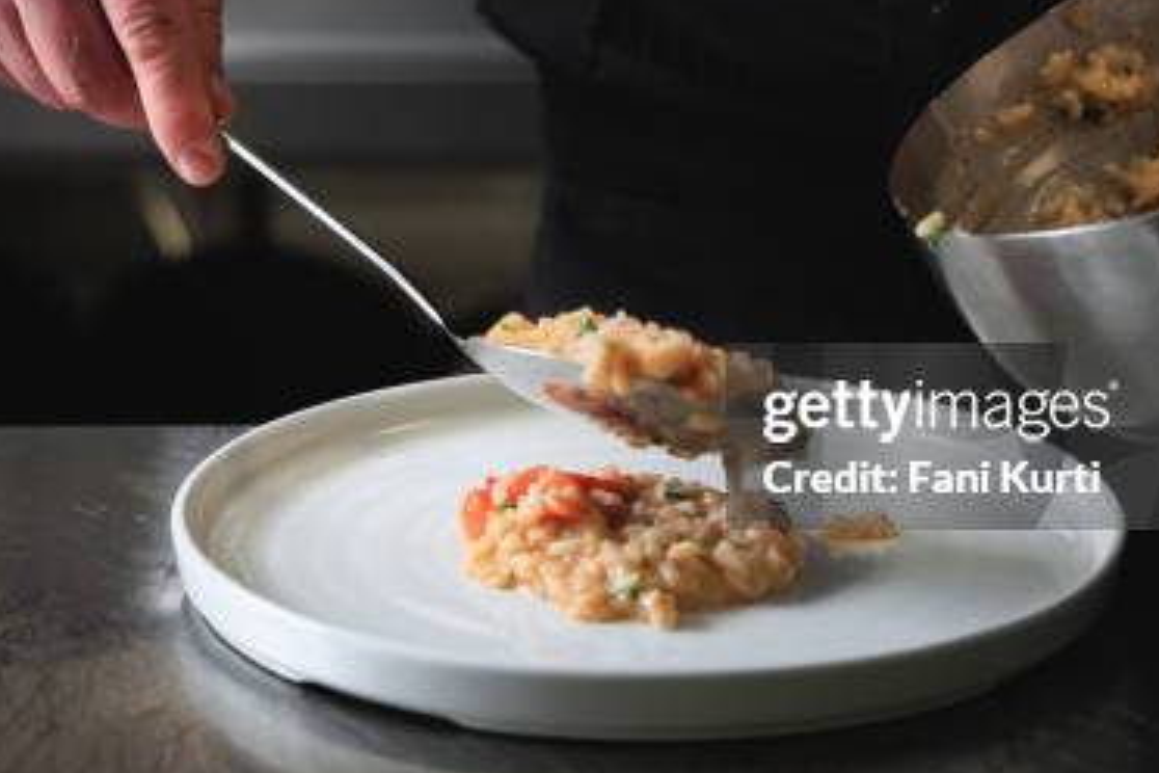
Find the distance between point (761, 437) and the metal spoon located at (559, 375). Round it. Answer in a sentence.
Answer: I get 6 cm.
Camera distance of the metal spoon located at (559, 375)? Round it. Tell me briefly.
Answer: 111 cm or so.
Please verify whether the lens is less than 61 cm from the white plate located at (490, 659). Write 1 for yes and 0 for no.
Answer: 0
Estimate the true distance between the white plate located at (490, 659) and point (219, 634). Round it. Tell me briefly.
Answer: ~9 cm
